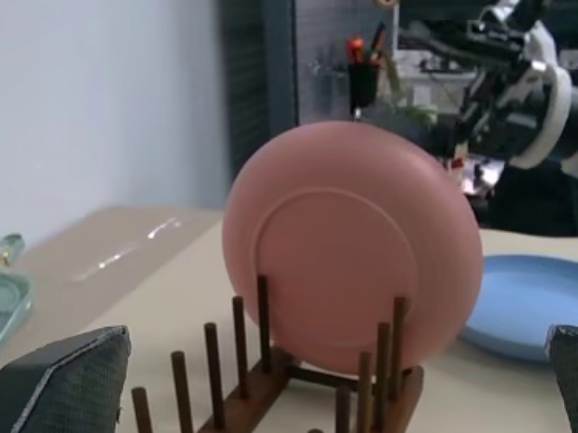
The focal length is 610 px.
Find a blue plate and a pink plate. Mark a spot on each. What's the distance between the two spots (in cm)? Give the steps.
Blue plate: pixel (530, 292), depth ≈ 59.2 cm
Pink plate: pixel (346, 213), depth ≈ 38.5 cm
Offset in the image plane ≈ 20.8 cm
Depth offset = 59.2 - 38.5 = 20.7 cm
Total distance = √(offset in the image plane² + depth offset²) = √(20.8² + 20.7²) = 29.3 cm
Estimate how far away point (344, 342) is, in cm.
42.7
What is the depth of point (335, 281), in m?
0.409
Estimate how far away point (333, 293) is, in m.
0.413
